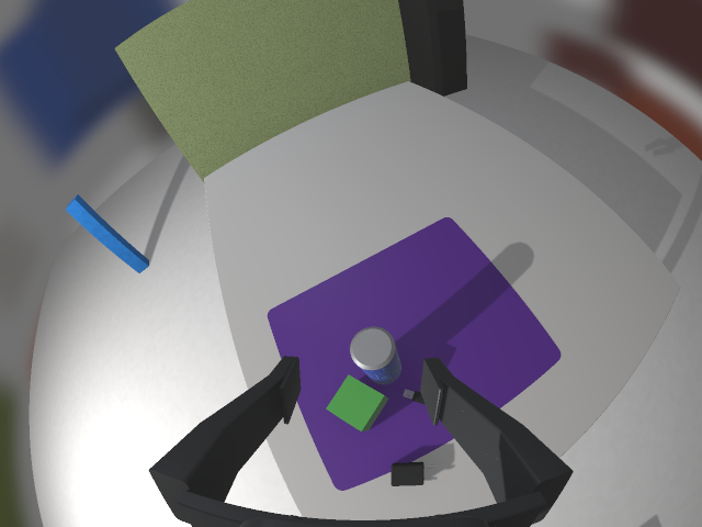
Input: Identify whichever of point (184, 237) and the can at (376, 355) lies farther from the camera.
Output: point (184, 237)
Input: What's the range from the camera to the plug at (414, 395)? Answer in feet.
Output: 1.2
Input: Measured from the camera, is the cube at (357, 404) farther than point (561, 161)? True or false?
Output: false
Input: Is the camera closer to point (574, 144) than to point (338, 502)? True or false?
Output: false
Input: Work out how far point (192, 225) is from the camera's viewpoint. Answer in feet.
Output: 7.2
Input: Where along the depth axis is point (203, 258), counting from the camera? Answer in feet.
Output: 6.3
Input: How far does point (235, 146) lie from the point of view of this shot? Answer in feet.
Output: 2.8
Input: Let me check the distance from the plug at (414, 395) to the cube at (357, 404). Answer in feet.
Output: 0.3
